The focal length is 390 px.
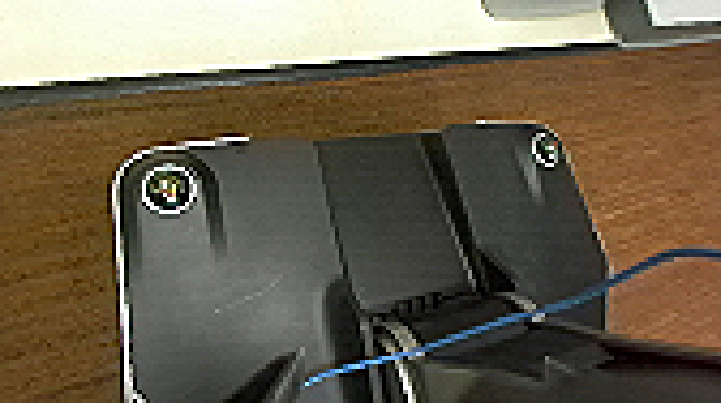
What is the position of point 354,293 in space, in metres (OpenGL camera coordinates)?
(-0.007, -0.112, -0.470)

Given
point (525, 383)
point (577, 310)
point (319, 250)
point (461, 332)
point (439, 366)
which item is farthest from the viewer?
point (577, 310)

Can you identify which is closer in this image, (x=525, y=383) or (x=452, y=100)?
(x=525, y=383)

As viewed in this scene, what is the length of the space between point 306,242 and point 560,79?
0.941m

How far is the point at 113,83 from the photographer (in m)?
0.676

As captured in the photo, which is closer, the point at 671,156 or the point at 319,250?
the point at 319,250

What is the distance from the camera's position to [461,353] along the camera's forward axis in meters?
0.353

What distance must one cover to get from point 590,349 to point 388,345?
0.568ft

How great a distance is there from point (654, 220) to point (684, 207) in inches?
5.35

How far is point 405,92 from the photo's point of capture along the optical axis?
2.889 feet

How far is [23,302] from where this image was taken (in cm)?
57.3

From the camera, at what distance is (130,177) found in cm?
40.5

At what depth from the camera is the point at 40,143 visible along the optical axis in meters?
0.634

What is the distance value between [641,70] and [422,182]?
3.389 ft

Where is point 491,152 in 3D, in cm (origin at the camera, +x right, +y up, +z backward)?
(19.6, 7.3, -58.0)

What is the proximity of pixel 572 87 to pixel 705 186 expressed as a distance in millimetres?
545

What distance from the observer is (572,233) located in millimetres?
593

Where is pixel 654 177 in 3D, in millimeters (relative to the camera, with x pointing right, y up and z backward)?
(837, 66, -1104)

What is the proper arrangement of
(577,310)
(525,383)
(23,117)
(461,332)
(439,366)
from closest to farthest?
(525,383) < (439,366) < (461,332) < (577,310) < (23,117)

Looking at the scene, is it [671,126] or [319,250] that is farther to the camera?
[671,126]

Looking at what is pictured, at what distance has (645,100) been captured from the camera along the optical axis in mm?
1141

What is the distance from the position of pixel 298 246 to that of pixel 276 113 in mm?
411

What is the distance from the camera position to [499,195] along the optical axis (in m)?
0.562
